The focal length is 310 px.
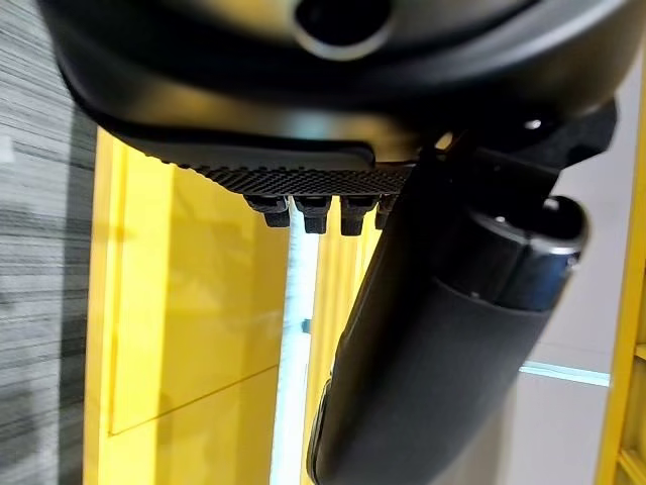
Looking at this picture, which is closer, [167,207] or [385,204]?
[385,204]

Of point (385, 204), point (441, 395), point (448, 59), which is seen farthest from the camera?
point (385, 204)

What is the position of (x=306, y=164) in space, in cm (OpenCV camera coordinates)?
(-0.7, -2.0, 7.0)

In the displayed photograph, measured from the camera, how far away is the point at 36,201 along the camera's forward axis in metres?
0.535

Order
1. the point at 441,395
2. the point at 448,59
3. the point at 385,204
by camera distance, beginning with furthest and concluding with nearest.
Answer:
the point at 385,204, the point at 441,395, the point at 448,59

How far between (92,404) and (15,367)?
0.589 feet

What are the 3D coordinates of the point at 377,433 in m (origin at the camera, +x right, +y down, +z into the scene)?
(0.010, 0.045, 0.078)

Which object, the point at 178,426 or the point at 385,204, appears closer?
the point at 385,204

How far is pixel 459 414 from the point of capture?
0.228 ft

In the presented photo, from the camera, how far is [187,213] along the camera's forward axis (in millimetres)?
581

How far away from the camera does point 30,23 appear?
504 millimetres

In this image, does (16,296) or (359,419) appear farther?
(16,296)

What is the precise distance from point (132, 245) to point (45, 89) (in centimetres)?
33.2

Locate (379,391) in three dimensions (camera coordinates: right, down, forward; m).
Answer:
(0.010, 0.032, 0.072)

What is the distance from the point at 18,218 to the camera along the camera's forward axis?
51.4cm

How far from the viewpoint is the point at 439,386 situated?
67 mm

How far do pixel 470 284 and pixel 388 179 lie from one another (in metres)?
0.036

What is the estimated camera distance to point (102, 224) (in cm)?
48.4

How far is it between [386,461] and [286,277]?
30.39 inches

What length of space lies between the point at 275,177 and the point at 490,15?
0.186ft

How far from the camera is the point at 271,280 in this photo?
78.5 cm

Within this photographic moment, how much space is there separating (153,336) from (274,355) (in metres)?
0.342

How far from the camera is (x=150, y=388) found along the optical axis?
21.15 inches
